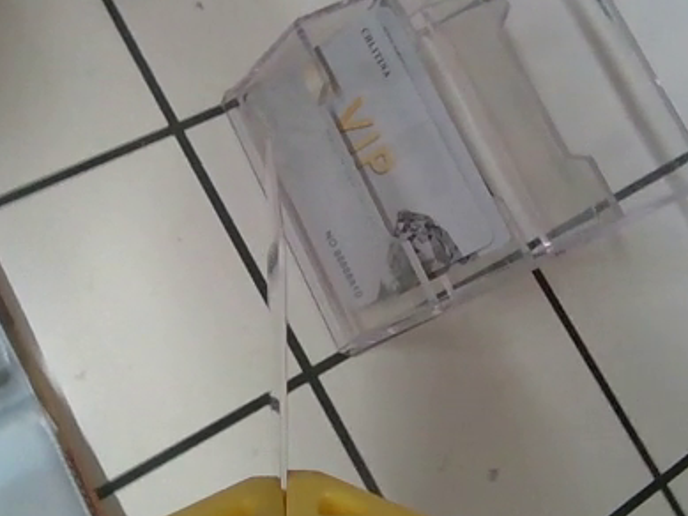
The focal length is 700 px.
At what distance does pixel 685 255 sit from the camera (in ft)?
1.003

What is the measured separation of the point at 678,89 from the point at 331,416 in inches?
8.65

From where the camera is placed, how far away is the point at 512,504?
0.254 m

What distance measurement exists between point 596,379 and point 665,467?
4.2 centimetres

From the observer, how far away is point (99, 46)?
0.807 feet

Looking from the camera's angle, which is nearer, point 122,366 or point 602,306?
point 122,366

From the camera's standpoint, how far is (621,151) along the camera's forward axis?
1.012ft

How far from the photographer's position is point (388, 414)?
24.7cm

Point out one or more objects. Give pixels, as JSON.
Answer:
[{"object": "clear plastic tray", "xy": [623, 126]}]

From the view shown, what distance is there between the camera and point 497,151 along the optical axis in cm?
23.7

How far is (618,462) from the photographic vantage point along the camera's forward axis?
0.271 m

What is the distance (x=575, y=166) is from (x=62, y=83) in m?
0.189

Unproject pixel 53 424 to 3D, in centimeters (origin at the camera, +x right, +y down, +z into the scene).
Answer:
(-8.9, 5.1, 20.5)

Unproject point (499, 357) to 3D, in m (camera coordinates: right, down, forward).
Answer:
(0.057, 0.037, 0.266)

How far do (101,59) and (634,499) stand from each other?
0.833 ft

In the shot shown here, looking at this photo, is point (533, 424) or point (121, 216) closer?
point (121, 216)

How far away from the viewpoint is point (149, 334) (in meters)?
0.227

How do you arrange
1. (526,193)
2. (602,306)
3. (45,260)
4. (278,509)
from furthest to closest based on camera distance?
(602,306) > (526,193) > (45,260) > (278,509)
